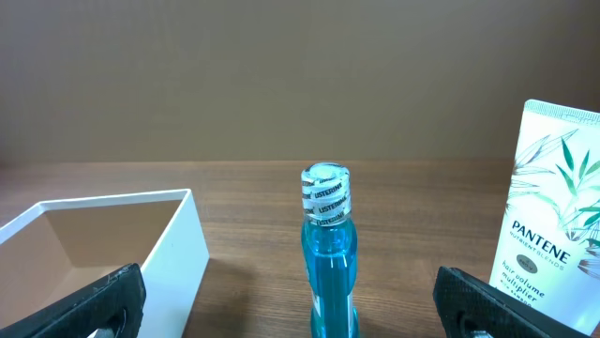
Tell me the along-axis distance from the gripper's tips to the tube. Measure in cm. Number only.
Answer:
5.7
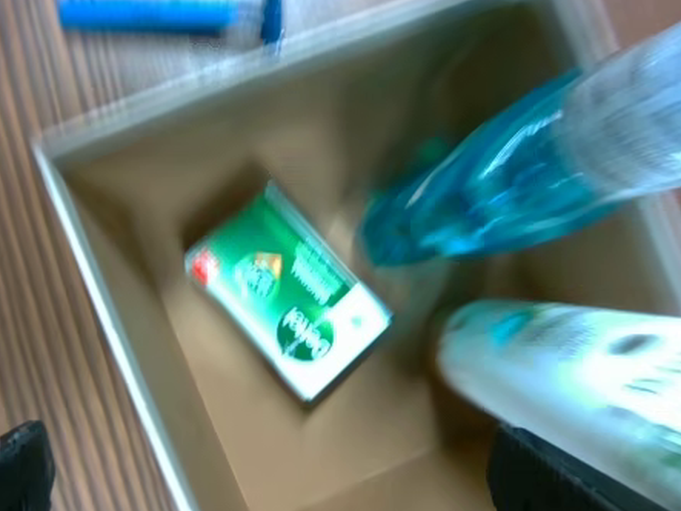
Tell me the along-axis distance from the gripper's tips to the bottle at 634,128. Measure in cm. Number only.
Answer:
3.2
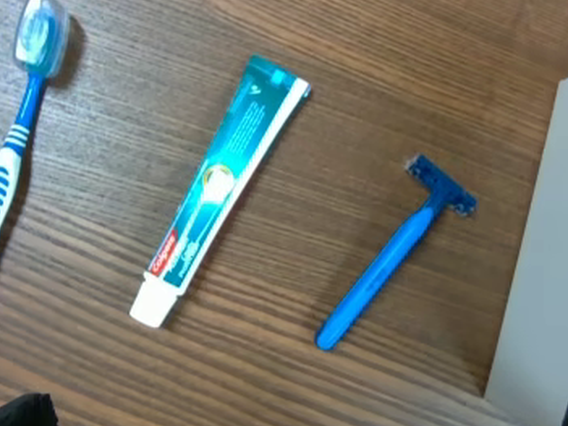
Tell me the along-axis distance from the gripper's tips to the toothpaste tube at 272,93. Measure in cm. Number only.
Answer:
19.7
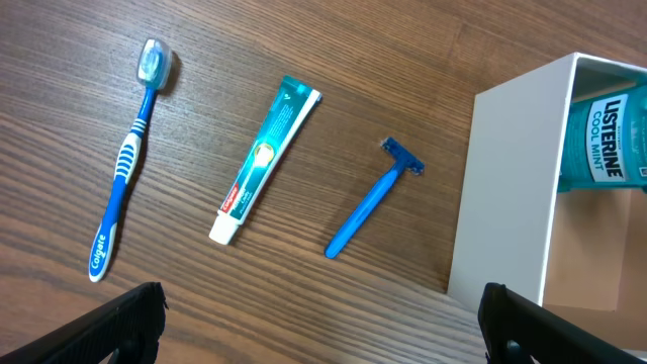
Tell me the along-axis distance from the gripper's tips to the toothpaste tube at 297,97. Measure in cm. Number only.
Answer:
19.7
